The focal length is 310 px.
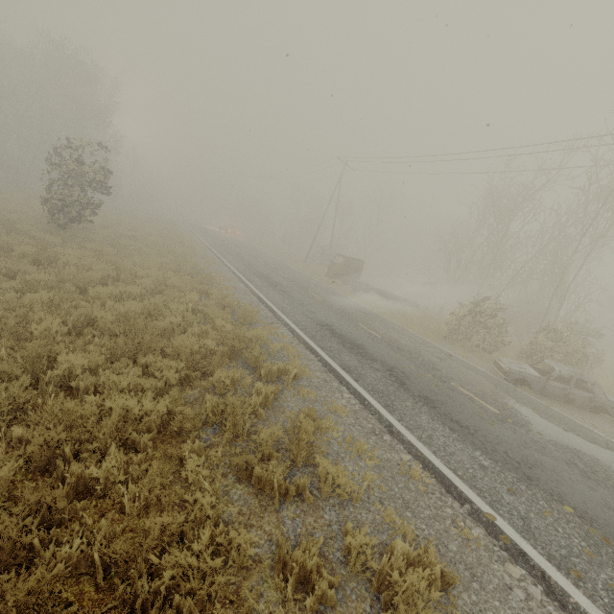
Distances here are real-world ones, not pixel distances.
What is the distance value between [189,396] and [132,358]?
5.29 ft

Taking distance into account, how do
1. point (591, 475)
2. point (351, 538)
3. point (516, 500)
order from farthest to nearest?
1. point (591, 475)
2. point (516, 500)
3. point (351, 538)

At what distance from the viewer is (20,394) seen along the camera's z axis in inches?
172

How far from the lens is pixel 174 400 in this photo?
5.75 meters

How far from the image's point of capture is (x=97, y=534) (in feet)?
10.3

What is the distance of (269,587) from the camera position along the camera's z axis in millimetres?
3119

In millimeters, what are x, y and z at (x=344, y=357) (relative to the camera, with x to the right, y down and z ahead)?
(1147, 1524, 9289)

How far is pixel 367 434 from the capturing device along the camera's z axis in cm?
609

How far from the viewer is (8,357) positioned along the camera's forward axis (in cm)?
568

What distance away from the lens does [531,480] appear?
222 inches

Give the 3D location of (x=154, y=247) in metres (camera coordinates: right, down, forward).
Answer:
(-8.97, -3.48, 18.11)

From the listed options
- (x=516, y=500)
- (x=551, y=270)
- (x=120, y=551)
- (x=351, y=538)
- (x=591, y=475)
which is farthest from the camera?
(x=551, y=270)

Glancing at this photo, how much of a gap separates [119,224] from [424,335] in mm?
24022

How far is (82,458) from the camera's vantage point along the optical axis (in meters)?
3.96

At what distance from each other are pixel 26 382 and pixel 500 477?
8.09 metres

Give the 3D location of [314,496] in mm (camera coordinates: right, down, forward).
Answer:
(101, 2647, 4289)

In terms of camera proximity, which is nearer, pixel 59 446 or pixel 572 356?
pixel 59 446

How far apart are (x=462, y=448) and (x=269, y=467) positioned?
4162mm

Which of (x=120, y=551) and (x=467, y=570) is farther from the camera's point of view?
(x=467, y=570)

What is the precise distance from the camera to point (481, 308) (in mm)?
15094

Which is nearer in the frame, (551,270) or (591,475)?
(591,475)
